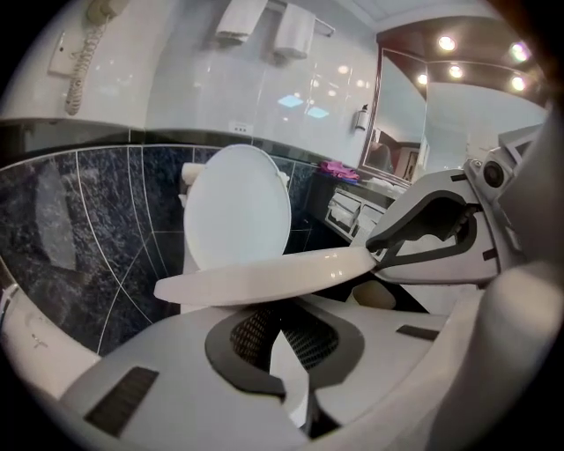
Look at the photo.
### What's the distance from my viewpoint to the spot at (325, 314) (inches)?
2.7in

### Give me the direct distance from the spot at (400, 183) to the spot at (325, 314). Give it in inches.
40.4in

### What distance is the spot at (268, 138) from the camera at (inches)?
20.9in

